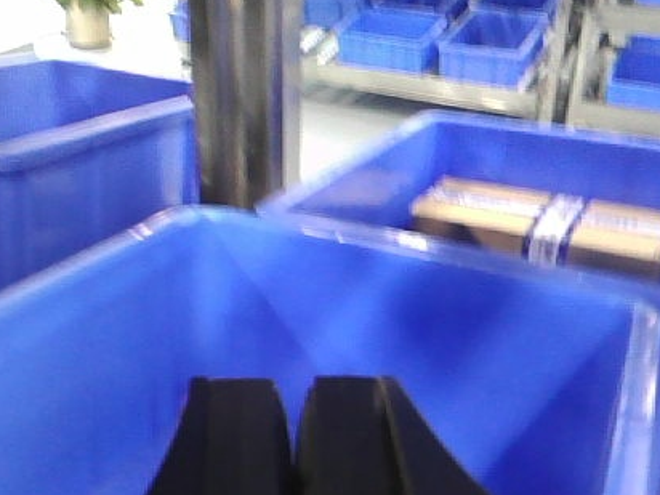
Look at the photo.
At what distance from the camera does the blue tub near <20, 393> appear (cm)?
approximately 43.0 cm
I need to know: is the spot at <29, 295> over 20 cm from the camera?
yes
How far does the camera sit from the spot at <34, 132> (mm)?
approximately 1096 mm
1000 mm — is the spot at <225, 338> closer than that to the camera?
yes
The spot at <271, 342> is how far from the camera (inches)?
approximately 23.0 in
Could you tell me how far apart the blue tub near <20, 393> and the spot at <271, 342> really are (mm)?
approximately 200 mm
